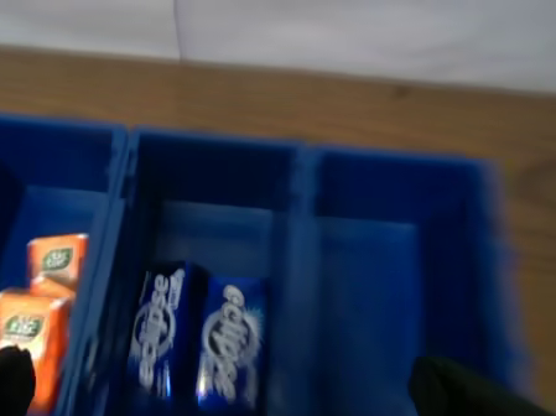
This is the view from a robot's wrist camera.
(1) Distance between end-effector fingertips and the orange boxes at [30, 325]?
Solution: The orange boxes at [30, 325] sits 6 in from the gripper's fingertips.
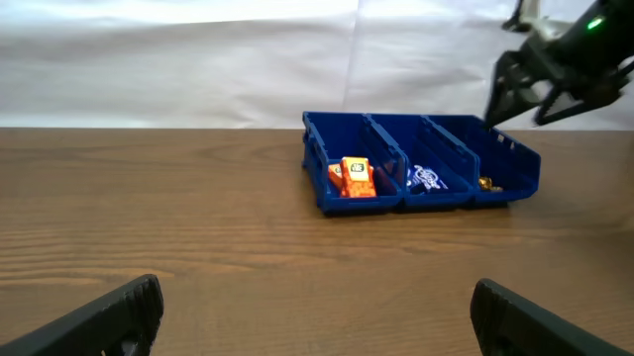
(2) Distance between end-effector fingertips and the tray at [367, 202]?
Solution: The tray at [367, 202] sits 12 in from the gripper's fingertips.
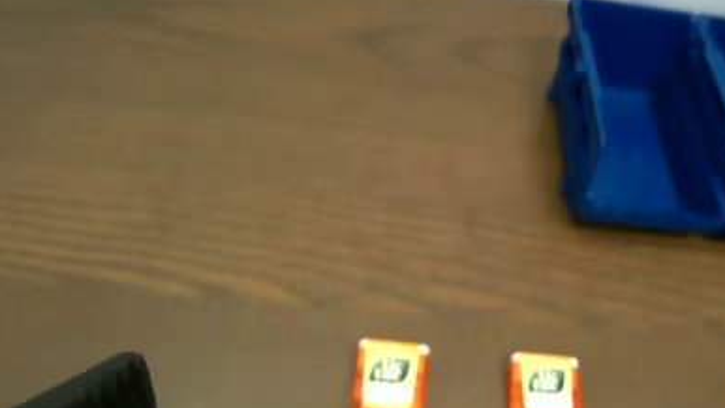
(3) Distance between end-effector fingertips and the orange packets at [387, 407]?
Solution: The orange packets at [387, 407] sits 9 in from the gripper's fingertips.
